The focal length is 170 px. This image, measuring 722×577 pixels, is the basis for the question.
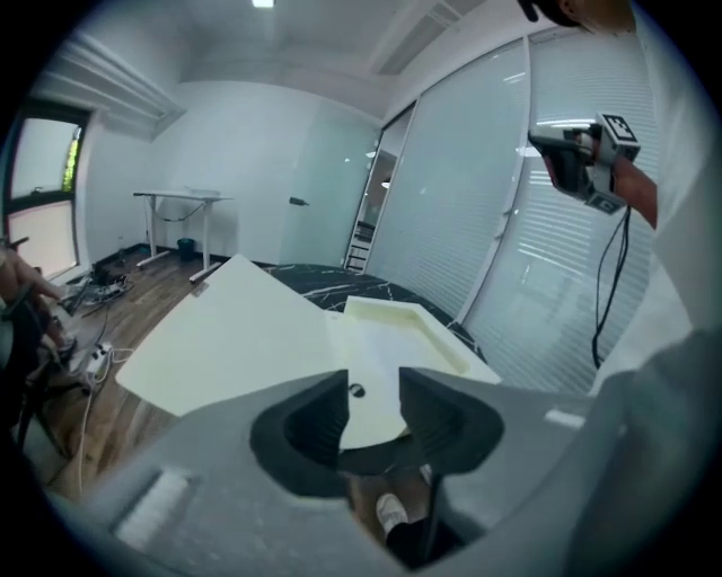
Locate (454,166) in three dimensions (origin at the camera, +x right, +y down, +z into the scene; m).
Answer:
(0.460, -0.640, 0.734)

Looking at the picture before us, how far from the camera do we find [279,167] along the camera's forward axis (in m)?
1.645

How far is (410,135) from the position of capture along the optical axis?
3.731 feet

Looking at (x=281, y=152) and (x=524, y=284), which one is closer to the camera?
(x=524, y=284)

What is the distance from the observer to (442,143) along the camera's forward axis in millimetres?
807

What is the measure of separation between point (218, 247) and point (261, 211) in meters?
0.764

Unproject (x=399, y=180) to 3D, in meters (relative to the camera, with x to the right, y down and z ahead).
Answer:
(0.262, -0.843, 1.216)

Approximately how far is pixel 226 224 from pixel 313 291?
7.080ft

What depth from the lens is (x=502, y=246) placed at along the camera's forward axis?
1.693 feet

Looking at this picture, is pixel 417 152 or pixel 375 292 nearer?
pixel 375 292

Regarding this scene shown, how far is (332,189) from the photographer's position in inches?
74.24

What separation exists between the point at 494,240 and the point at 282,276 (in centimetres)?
76.6

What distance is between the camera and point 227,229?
1.741 meters

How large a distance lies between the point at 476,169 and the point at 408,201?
0.522 metres

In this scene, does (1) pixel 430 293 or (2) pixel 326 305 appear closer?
(2) pixel 326 305

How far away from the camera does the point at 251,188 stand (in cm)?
164.8

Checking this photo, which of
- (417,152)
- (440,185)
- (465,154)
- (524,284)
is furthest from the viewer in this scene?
(417,152)

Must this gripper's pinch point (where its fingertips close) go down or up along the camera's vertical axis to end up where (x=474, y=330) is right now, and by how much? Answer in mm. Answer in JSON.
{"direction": "down", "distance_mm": 116}

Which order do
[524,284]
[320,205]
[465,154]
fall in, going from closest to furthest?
[524,284] < [465,154] < [320,205]

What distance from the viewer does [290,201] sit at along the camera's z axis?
1727mm

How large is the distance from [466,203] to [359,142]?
6.111 feet

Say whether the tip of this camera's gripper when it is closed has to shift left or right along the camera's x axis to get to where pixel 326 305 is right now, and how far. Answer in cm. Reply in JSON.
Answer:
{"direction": "left", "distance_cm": 11.6}

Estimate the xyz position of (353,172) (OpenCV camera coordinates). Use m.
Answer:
(-0.166, -1.427, 1.899)

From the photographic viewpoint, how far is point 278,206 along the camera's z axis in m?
1.840

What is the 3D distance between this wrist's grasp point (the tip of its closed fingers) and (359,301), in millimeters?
319

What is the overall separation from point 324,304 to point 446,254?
614 mm

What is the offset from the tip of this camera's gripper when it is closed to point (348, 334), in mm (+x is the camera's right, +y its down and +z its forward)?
(-49, 49, 250)
